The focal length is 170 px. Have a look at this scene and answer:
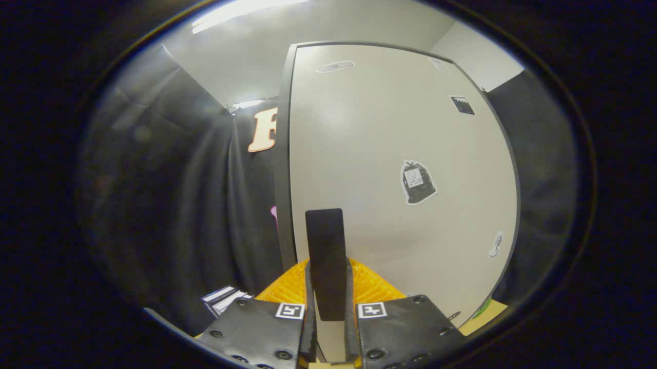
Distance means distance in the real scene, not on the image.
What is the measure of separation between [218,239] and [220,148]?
605 mm

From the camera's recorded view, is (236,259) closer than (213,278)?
No

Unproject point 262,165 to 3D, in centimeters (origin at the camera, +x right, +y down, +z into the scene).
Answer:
(-39.3, -16.4, 86.1)

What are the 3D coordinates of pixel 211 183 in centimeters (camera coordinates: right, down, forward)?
(-65.6, -5.0, 73.8)

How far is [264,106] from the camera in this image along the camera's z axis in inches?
38.55

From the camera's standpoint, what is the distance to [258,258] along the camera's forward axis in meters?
0.778

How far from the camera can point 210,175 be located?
73.2cm

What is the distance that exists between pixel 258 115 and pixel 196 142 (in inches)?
18.44

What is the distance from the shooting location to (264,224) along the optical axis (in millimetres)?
810

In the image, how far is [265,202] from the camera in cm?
82.8

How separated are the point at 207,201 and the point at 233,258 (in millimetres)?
405

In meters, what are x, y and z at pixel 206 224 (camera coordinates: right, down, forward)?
(-0.635, 0.189, 0.649)

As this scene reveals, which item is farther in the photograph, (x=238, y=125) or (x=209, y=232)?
(x=238, y=125)

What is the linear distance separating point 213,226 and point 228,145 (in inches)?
23.29

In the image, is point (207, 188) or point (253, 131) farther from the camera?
point (253, 131)

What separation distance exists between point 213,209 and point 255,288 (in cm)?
56.1

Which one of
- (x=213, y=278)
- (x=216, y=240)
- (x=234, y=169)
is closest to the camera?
(x=213, y=278)

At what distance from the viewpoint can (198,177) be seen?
2.104ft

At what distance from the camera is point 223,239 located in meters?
0.754

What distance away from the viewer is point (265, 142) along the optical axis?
0.861 meters

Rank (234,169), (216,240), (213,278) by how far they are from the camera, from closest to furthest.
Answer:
(213,278), (216,240), (234,169)

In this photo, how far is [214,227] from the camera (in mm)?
705

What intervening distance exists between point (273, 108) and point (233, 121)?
323 mm
